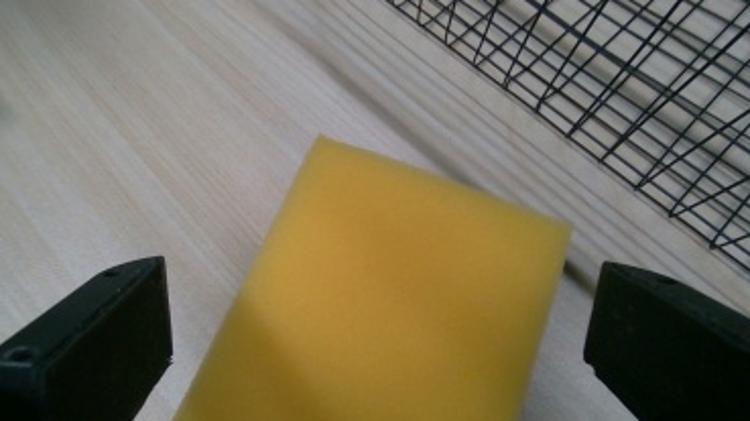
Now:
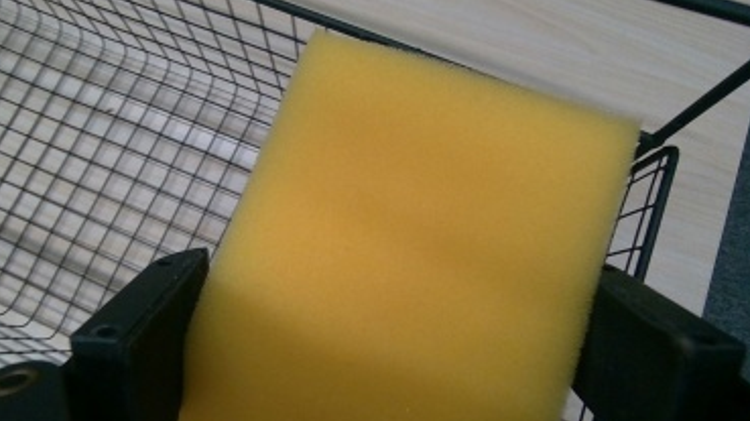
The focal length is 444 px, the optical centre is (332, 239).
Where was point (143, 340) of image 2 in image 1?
on the gripper
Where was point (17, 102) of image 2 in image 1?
out of view
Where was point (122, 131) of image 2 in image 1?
out of view
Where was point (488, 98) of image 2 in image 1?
moved
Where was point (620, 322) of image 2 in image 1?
on the gripper
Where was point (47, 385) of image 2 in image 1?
on the gripper
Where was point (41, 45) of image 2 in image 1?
out of view
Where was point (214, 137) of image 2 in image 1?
out of view
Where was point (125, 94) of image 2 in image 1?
out of view
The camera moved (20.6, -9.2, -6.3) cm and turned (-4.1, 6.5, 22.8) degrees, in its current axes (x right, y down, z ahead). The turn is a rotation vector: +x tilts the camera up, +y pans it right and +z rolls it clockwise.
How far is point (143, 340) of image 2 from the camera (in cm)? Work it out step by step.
Same point in image 1: it moves with the camera, so can't triangulate
Estimated depth: about 6.3 cm
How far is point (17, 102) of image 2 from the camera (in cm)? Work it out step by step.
Same point in image 1: out of view, so can't triangulate
Estimated depth: about 23.8 cm
